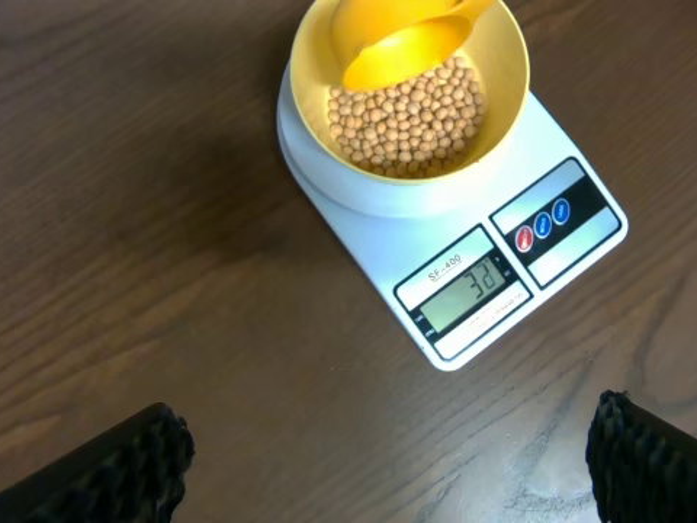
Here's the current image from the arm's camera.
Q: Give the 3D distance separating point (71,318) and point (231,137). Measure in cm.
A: 15.4 cm
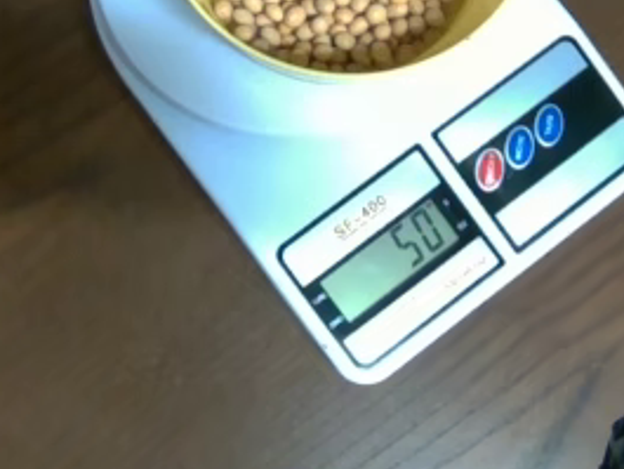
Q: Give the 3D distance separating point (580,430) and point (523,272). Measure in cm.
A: 6.3 cm
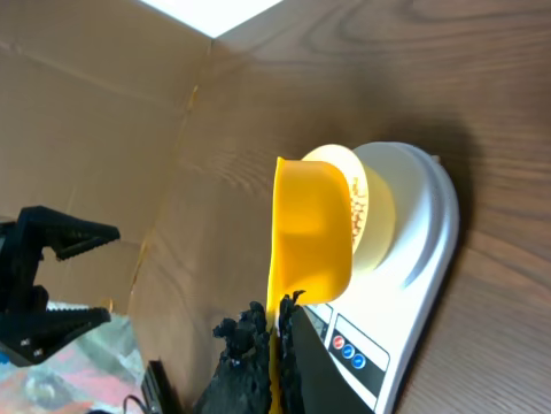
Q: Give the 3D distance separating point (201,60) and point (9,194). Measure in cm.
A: 58.5 cm
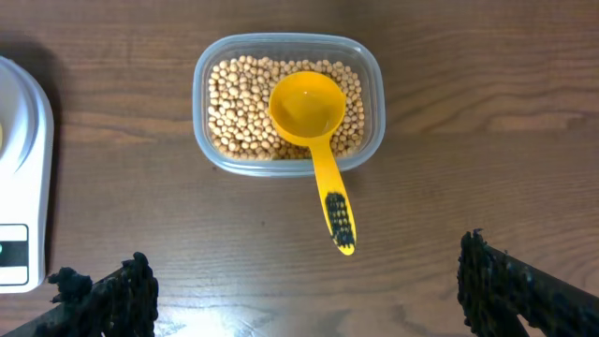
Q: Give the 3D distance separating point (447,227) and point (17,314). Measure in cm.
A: 43.3 cm
